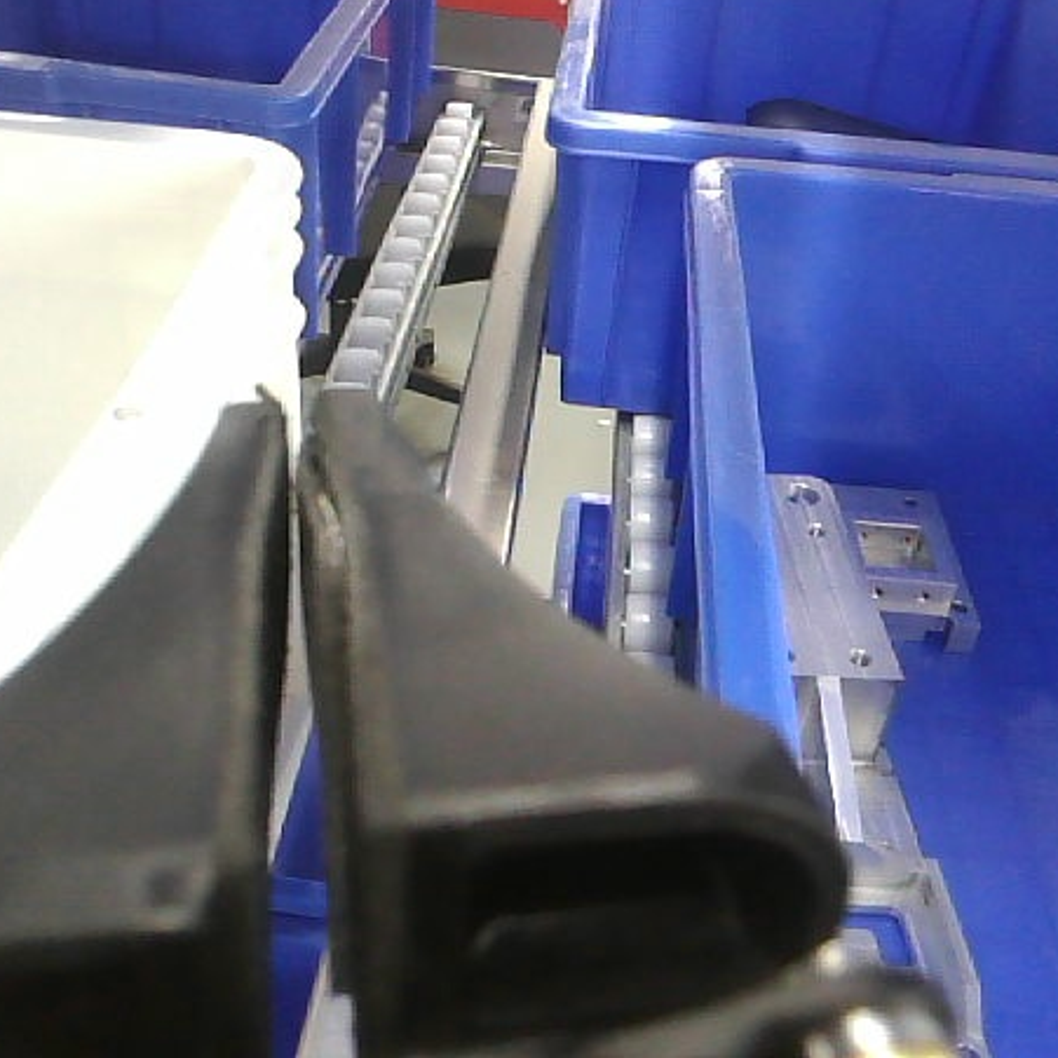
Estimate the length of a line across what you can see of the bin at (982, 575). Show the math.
Actual size ≈ 31.7 cm
Opposite edges: (982, 179), (982, 979)
Size in the image = 979 - 179 = 800 px
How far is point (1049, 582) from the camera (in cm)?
54.4
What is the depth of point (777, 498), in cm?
55.7
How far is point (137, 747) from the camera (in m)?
0.07
